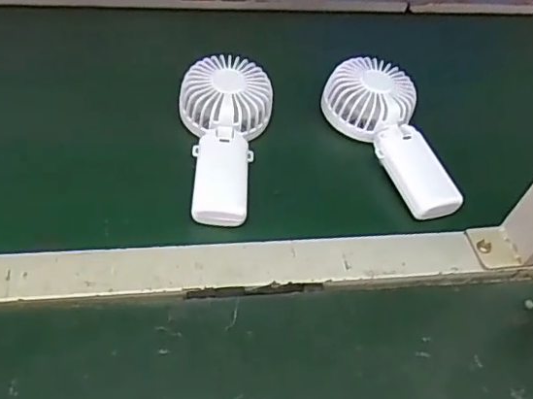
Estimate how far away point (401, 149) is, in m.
0.498
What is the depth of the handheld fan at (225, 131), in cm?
49.4
